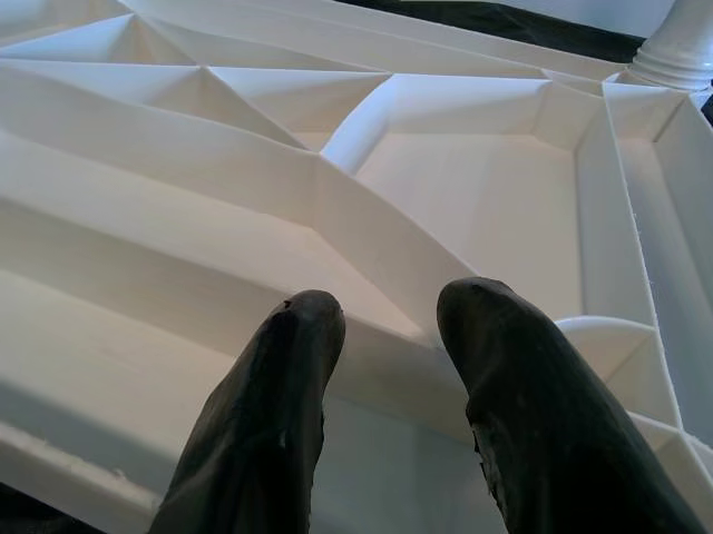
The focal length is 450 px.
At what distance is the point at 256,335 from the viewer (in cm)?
8.4

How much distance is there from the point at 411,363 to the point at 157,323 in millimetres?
80

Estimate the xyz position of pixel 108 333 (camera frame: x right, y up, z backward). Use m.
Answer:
(-0.074, -0.021, -0.133)

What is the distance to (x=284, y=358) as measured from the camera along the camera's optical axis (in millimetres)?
67

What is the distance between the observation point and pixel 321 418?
73mm

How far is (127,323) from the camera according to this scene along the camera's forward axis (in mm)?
136

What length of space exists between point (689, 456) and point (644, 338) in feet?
0.093

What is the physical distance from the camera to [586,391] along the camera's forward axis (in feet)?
0.209

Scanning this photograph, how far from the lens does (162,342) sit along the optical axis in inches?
5.21

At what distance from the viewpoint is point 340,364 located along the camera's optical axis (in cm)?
9.7

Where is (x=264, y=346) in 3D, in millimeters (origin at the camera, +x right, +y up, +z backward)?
(-14, -13, -70)

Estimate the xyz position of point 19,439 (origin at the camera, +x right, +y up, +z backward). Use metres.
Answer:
(-0.077, -0.041, -0.102)

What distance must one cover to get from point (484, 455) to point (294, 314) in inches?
1.62

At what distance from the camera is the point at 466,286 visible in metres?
0.095

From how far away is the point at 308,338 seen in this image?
7.4cm
